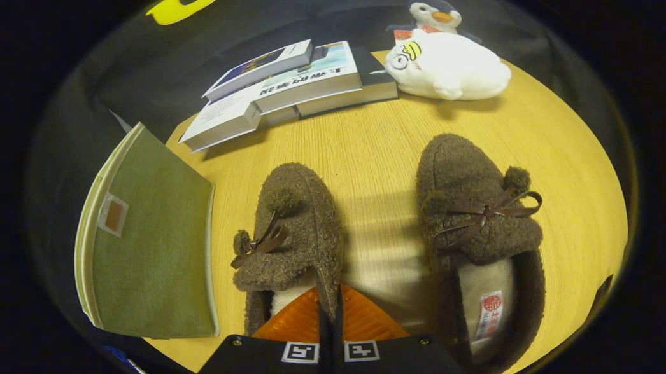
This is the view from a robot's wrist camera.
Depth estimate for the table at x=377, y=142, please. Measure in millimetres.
257 mm

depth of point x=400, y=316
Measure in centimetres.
14.0 cm

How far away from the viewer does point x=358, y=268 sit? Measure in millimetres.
178 mm

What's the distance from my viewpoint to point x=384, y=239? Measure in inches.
7.3 in

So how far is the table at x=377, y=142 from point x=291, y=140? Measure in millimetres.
132 mm

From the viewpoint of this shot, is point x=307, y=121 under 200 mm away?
no

